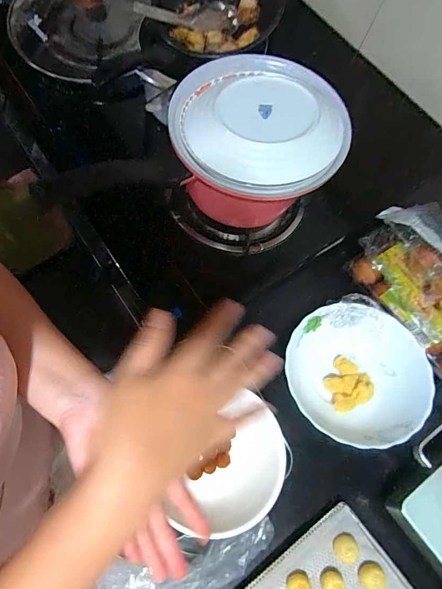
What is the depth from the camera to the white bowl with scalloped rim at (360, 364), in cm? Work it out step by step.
Opposite edges: (355, 295), (355, 448)
Physical size across the line of sight ~ 21.8 cm
Size in the image = 448 - 295 = 153 px
Focal length ~ 360 px
Depth = focal length * physical size / size in the image = 360 * 21.8 / 153 = 51.3 cm
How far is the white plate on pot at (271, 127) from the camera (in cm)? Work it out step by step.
Opposite edges: (168, 128), (352, 128)
Physical size across the line of sight ~ 20.6 cm
Size in the image = 352 - 168 = 184 px
Depth = focal length * physical size / size in the image = 360 * 20.6 / 184 = 40.3 cm
